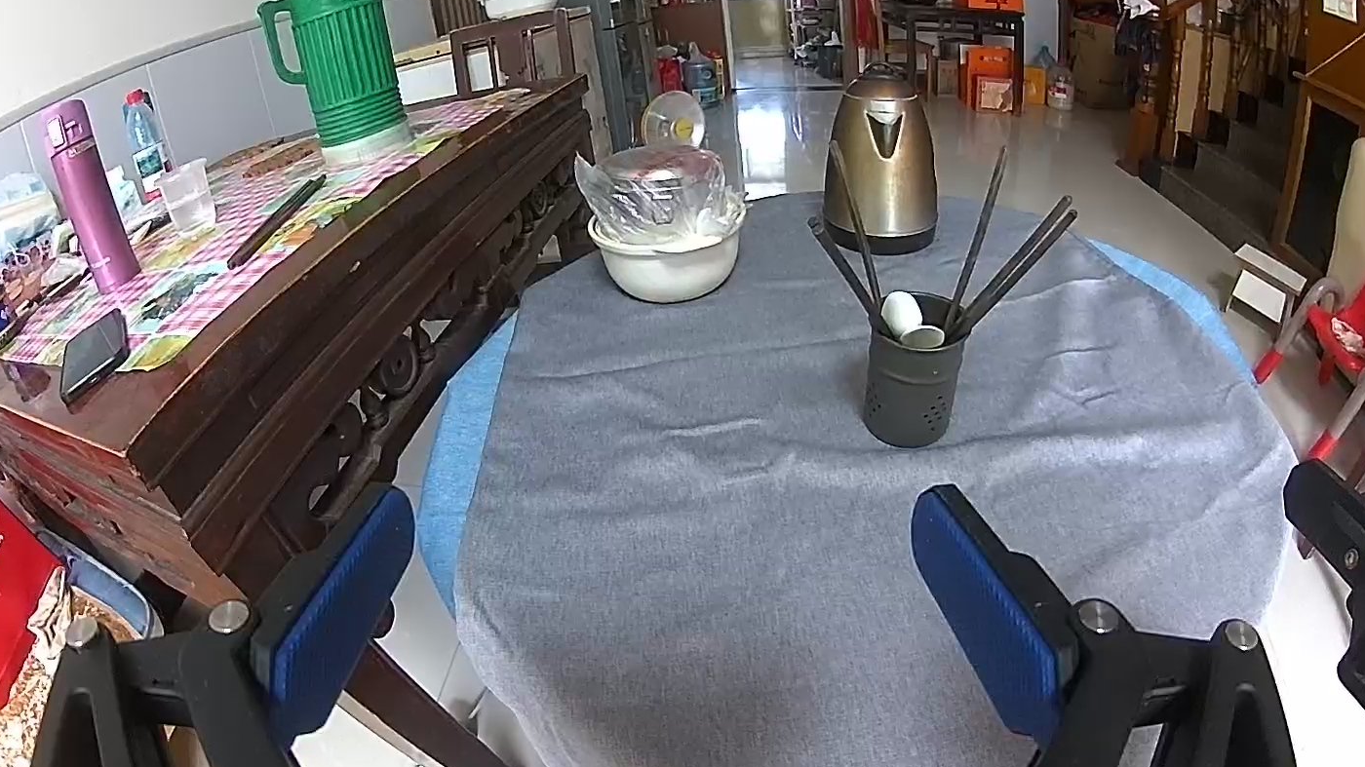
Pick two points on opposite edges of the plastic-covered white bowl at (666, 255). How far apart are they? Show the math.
True span ≈ 15.0 cm
Edges: (603, 262), (732, 269)
Span in the image = √((732 - 603)² + (269 - 262)²) = 129 px
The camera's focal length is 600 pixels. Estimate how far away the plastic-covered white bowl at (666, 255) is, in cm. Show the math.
Distance from the camera = focal length · true span / span in the image = 600 · 15.0 / 129 = 69.8 cm
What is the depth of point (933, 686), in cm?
28.0
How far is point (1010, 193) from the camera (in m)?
2.38
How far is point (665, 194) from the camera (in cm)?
62.8
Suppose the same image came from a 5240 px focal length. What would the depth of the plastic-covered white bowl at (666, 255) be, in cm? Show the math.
Distance from the camera = focal length · true span / span in the image = 5240 · 15.0 / 129 = 609.3 cm
